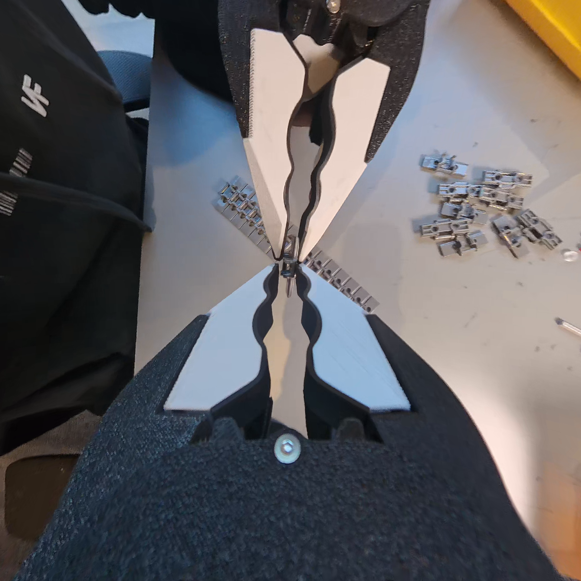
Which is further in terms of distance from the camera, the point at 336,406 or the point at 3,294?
the point at 3,294

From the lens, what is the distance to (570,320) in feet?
0.655

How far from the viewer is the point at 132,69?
0.333 meters

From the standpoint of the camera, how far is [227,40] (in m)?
0.103

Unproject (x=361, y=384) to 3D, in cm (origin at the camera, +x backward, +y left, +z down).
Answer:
(-6.9, -2.0, 2.7)

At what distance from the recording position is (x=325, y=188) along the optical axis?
130 millimetres

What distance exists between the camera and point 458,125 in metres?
0.220

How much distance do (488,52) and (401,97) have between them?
204mm

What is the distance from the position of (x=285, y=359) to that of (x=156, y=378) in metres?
0.161

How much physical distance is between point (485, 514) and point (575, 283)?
0.842 feet

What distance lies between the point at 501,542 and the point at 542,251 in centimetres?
25.4

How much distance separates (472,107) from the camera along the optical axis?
0.721 ft

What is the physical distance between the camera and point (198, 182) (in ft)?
0.800

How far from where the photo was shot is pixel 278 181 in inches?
4.91

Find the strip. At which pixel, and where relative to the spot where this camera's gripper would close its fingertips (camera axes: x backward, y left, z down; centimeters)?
[342,283], offset (-7.0, -4.8, 0.8)

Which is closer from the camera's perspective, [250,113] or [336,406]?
[336,406]

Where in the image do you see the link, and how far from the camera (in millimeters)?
(289, 267), 149 millimeters

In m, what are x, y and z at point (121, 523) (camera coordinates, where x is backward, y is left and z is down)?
(-0.041, 0.029, 0.040)
